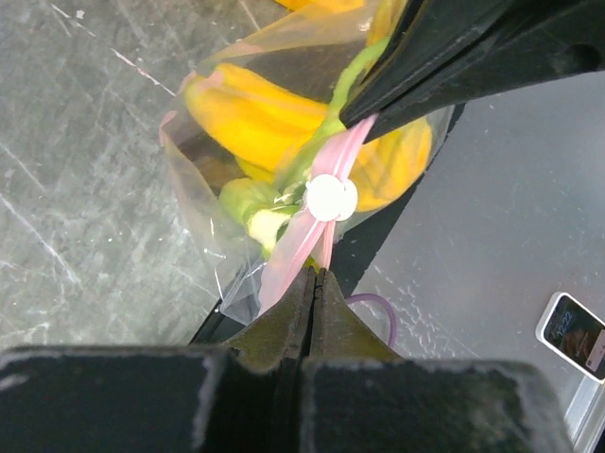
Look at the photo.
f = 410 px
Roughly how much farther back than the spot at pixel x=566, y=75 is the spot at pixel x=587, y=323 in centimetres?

45.5

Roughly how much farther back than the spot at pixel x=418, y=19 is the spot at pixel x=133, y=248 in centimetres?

30.3

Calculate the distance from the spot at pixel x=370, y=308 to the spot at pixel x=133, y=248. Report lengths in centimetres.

25.7

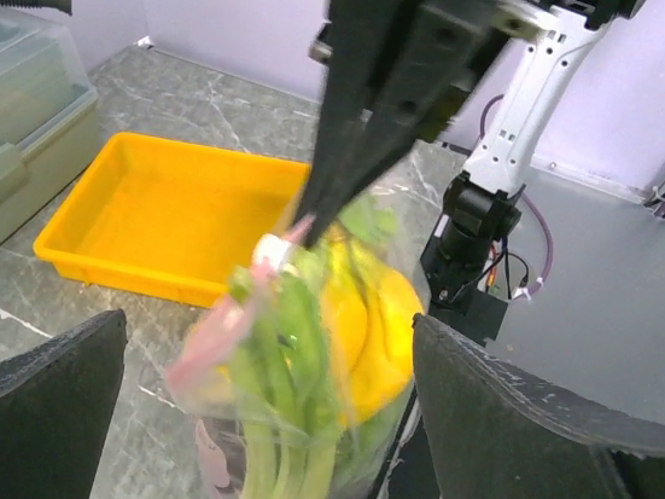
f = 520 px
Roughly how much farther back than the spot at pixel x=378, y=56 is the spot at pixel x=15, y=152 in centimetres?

41.3

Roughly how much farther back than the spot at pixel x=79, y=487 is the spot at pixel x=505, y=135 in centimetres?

46.3

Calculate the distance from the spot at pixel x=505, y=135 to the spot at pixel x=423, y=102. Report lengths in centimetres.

41.0

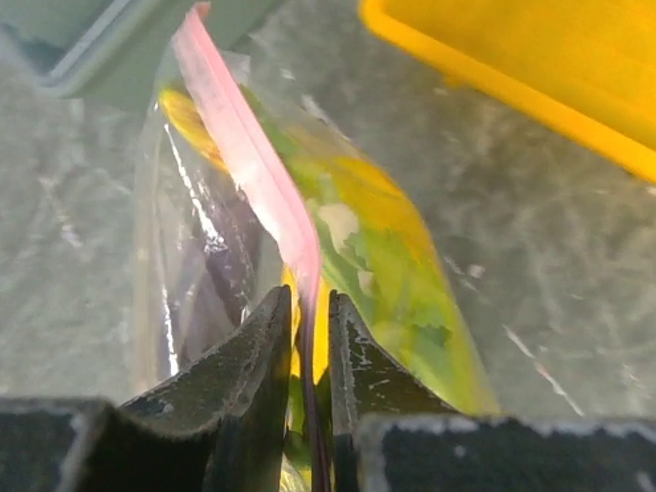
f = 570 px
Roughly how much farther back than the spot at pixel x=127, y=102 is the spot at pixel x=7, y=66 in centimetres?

12.6

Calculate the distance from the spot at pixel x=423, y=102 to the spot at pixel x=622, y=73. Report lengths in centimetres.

12.2

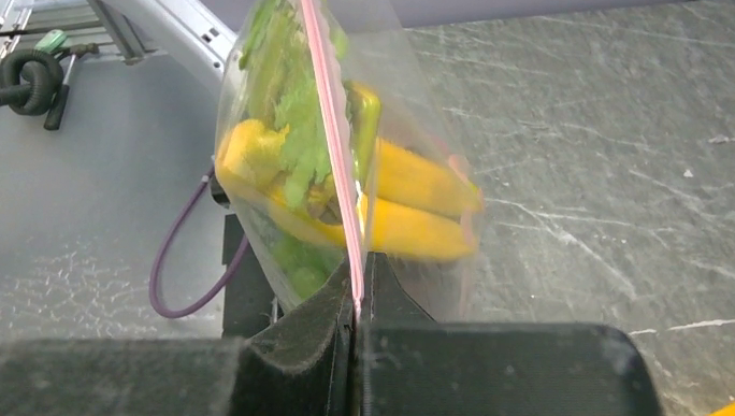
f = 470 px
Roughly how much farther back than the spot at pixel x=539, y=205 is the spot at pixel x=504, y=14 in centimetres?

19.3

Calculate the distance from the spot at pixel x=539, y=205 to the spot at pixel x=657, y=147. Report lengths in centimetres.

18.2

